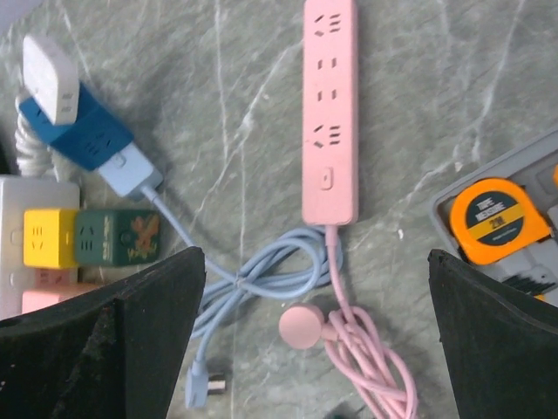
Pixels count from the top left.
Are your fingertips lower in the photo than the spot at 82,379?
No.
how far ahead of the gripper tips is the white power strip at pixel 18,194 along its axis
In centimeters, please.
That'd be 17.4 centimeters.
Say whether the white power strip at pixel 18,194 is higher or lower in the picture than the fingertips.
The white power strip at pixel 18,194 is higher in the picture.
